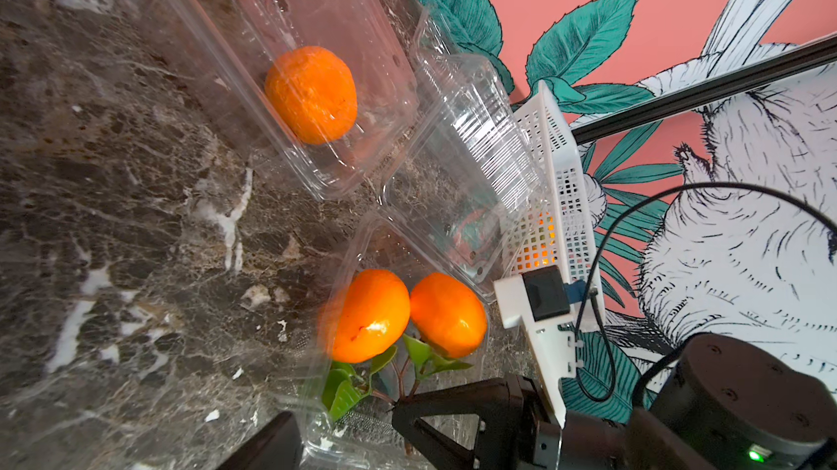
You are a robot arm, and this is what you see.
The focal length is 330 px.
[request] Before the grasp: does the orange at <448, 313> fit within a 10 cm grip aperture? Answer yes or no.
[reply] yes
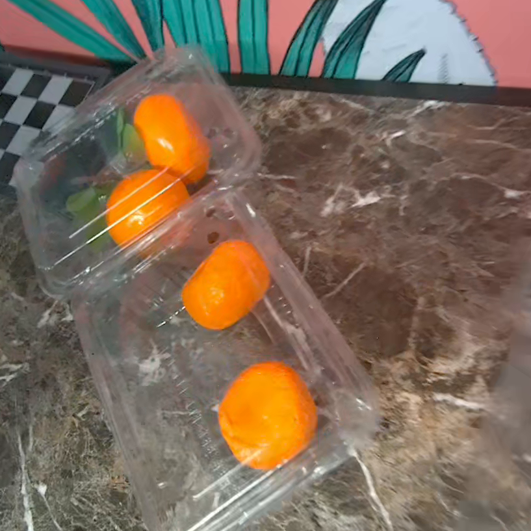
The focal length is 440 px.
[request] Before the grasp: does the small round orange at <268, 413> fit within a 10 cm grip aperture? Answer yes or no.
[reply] yes
